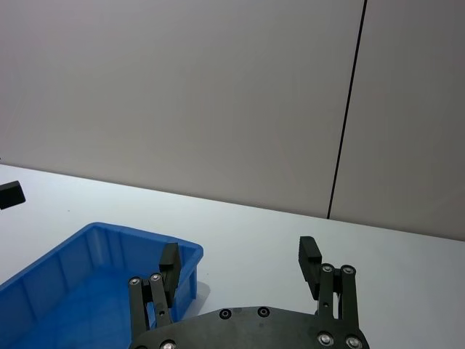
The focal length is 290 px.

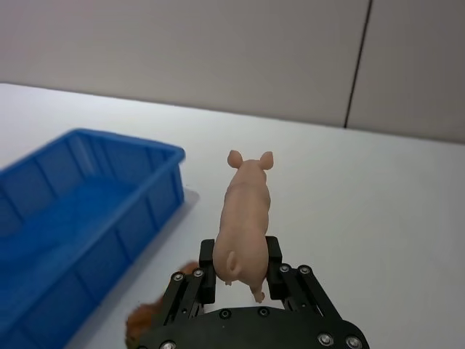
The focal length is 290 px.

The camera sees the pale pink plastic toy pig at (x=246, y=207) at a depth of one hundred sixty-five millimetres.
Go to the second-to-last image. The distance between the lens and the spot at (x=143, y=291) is one hundred thirty-six millimetres.
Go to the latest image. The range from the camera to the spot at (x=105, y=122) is five hundred fifty-seven millimetres.
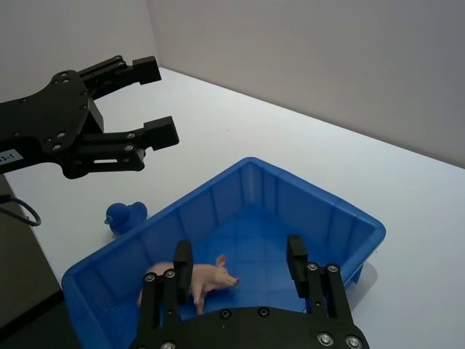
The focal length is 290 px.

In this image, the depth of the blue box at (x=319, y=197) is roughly two hundred ninety-six millimetres.
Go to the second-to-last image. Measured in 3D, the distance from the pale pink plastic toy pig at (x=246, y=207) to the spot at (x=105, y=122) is four hundred eighty-four millimetres.
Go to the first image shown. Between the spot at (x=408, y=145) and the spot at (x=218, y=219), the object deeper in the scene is the spot at (x=218, y=219).
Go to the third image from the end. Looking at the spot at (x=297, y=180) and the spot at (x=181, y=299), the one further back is the spot at (x=297, y=180).
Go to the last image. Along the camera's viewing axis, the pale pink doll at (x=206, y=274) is two hundred seventy-seven millimetres out.
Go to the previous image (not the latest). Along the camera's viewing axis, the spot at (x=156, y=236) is three hundred twenty millimetres out.
